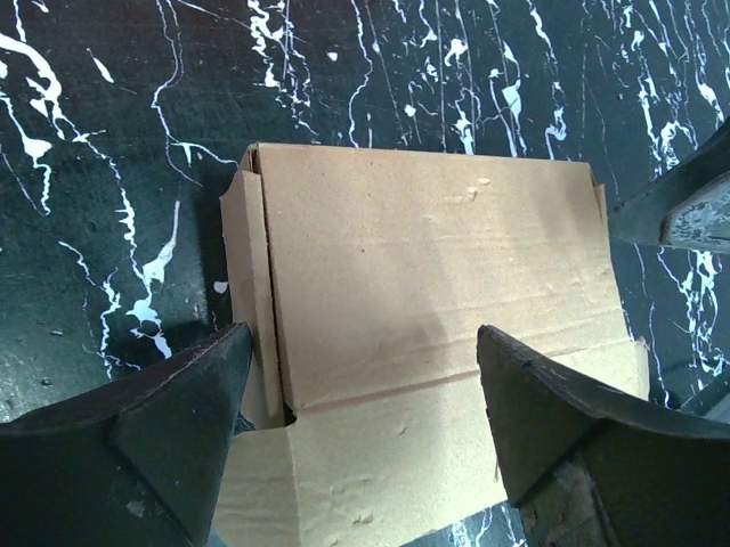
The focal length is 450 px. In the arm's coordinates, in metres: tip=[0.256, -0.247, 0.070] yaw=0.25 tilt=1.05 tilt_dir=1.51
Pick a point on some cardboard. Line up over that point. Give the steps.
Cardboard: pixel (373, 259)
Where the gripper would land: (360, 335)
Error right in the image ≈ 0.006 m
Error up in the image ≈ 0.026 m
Image right, in the arm's axes = (cos(yaw), sin(yaw)) = (cos(0.25), sin(0.25)) = (0.969, 0.247)
Image up, in the arm's axes = (-sin(yaw), cos(yaw)) = (-0.247, 0.969)
Move = error right × image right + error up × image up = 0.006 × (0.969, 0.247) + 0.026 × (-0.247, 0.969) = (-0.001, 0.027) m
New position = tip + move = (0.256, -0.247) + (-0.001, 0.027) = (0.255, -0.220) m
Length of the move = √((-0.001)² + 0.027²) = 0.027 m
Already lined up (within 0.02 m)? 0.027 ≥ 0.02, so no
